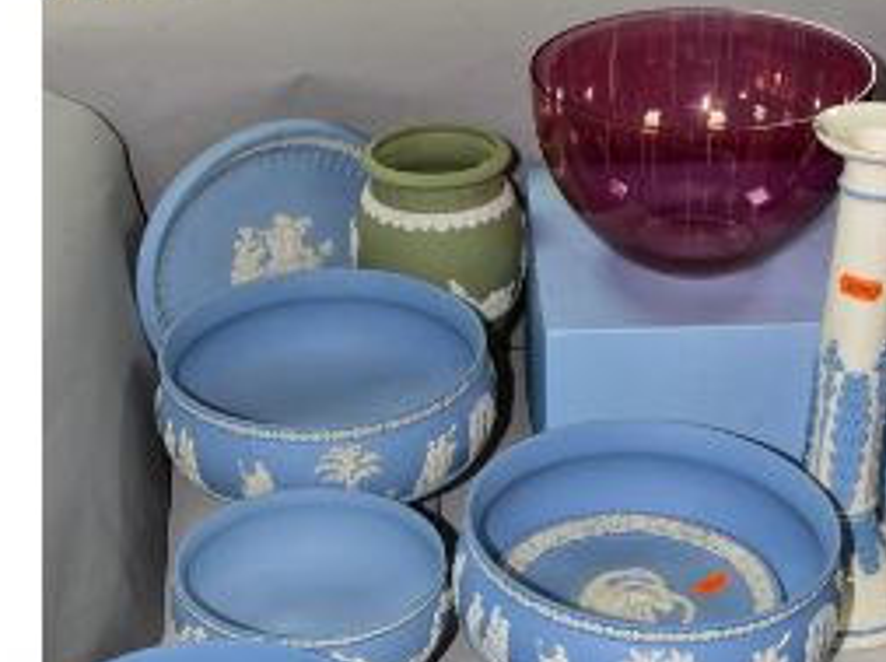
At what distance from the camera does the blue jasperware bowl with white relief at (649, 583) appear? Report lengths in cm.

Around 138 cm.

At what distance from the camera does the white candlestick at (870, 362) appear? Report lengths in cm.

Around 135 cm.

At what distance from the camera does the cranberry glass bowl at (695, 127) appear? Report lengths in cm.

Around 141 cm.

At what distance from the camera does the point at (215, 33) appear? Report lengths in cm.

Around 161 cm.

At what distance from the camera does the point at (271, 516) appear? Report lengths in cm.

Around 140 cm.

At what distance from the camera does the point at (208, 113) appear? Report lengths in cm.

Around 164 cm.

